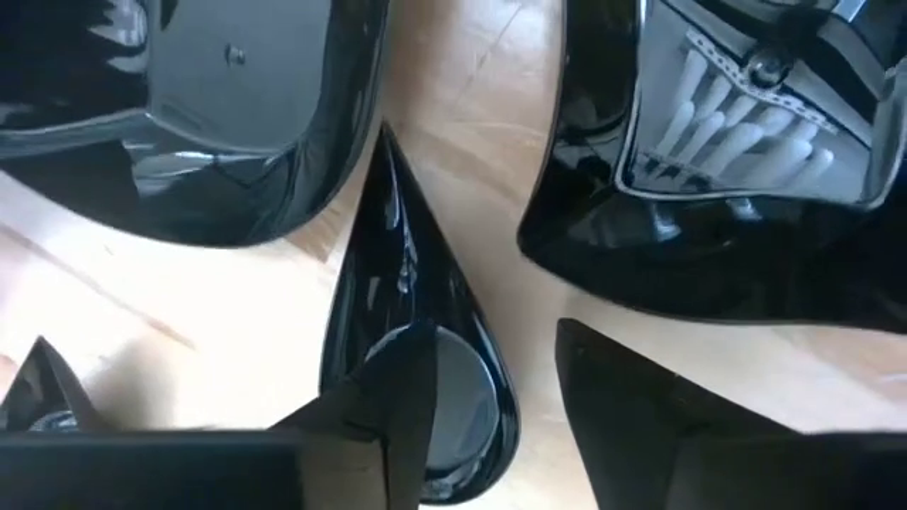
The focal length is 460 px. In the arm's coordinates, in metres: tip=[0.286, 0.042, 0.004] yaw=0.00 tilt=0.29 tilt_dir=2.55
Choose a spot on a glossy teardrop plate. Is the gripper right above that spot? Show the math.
Glossy teardrop plate: pixel (469, 390)
Going straight down, the gripper lands at: (503, 324)
Offset right in the picture ≈ -0.007 m
Offset up in the picture ≈ -0.015 m
Picture right, in the arm's axes = (cos(yaw), sin(yaw)) = (cos(0.00), sin(0.00)) = (1.000, 0.000)
Picture up, in the arm's axes = (-sin(yaw), cos(yaw)) = (0.000, 1.000)
Move = offset right * picture right + offset up * picture up = -0.007 * (1.000, 0.000) + (-0.015) * (0.000, 1.000) = (-0.007, -0.015) m
Goal = tip + move = (0.286, 0.042) + (-0.007, -0.015) = (0.279, 0.027) m
Distance to move = sqrt((-0.007)^2 + (-0.015)^2) = 0.017 m
Lined up (within 0.02 m)? 0.017 < 0.02, so yes
